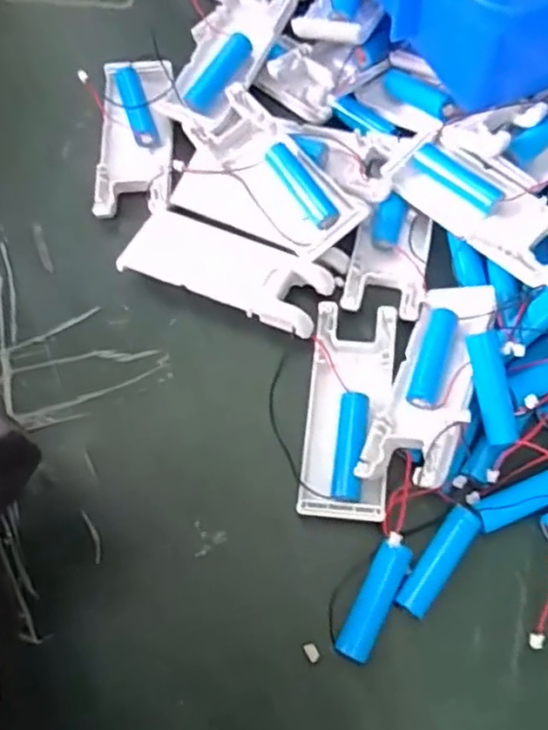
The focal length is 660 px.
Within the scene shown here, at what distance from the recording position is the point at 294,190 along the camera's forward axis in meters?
0.342

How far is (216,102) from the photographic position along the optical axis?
1.214ft

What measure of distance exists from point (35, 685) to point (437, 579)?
6.82 inches

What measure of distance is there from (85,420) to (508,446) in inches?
7.87

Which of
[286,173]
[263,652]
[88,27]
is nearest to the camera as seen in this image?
[263,652]

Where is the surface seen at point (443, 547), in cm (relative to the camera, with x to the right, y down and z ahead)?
(7.5, 8.0, 28.2)

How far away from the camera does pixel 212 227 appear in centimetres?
34.9

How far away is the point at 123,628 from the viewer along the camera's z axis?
295 mm

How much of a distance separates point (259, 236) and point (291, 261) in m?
0.025

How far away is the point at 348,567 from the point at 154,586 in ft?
0.286

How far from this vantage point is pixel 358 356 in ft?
1.072

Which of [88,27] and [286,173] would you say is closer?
[286,173]

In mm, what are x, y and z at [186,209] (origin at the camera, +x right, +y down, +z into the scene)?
(-44, -83, 359)

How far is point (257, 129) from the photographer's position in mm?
356

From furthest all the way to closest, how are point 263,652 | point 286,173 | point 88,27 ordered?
point 88,27, point 286,173, point 263,652

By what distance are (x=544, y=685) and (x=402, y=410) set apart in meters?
0.131

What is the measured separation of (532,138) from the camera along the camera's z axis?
0.332 meters

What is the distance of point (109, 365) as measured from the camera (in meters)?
0.341

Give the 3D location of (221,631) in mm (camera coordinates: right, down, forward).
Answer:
(-21, 117, 293)

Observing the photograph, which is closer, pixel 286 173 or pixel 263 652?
pixel 263 652

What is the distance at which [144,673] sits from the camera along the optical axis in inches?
11.26

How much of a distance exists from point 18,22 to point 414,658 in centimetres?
43.8
